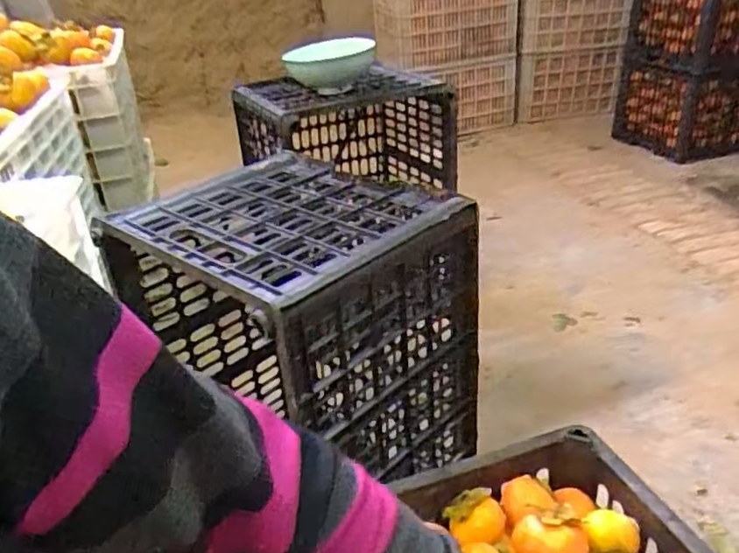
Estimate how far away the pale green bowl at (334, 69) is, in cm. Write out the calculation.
Endpoints: (282, 63), (376, 44)
Real size ≈ 18.2 cm
Apparent size = sqrt((376 - 282)^2 + (63 - 44)^2) = 96 px
Focal length ≈ 650 px
Distance from the camera = focal length * real size / apparent size = 650 * 18.2 / 96 = 123.2 cm
